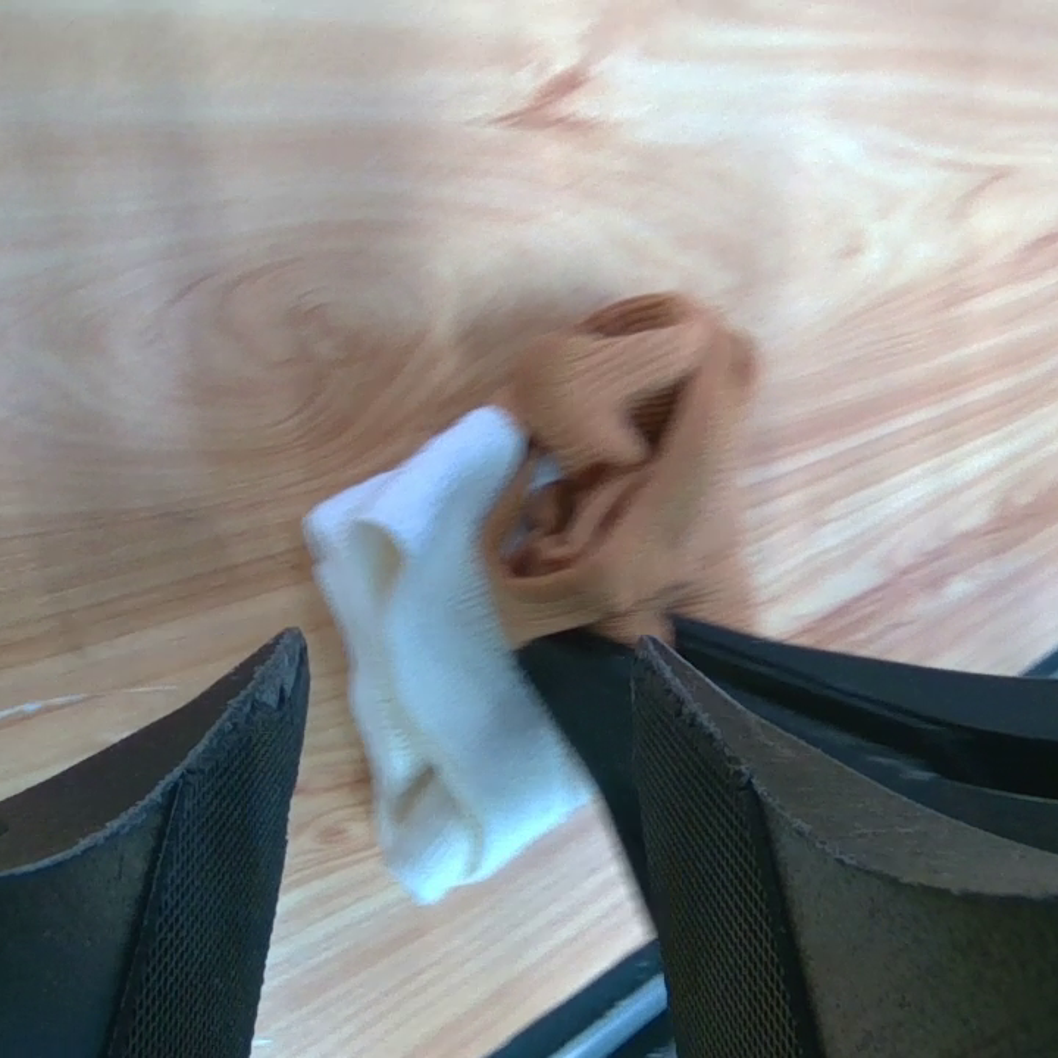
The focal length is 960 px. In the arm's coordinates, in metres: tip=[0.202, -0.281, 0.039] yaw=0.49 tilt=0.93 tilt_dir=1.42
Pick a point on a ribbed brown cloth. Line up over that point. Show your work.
Ribbed brown cloth: pixel (612, 545)
Spot straight below the gripper: (416, 640)
Offset right in the image ≈ 0.021 m
Offset up in the image ≈ 0.017 m
Image right, in the arm's axes = (cos(yaw), sin(yaw)) = (cos(0.49), sin(0.49)) = (0.882, 0.471)
Image up, in the arm's axes = (-sin(yaw), cos(yaw)) = (-0.471, 0.882)
Move = offset right × image right + offset up × image up = 0.021 × (0.882, 0.471) + 0.017 × (-0.471, 0.882) = (0.011, 0.025) m
New position = tip + move = (0.202, -0.281) + (0.011, 0.025) = (0.213, -0.256) m
Length of the move = √(0.011² + 0.025²) = 0.027 m
Lined up before moving (within 0.02 m)? 0.027 ≥ 0.02, so no
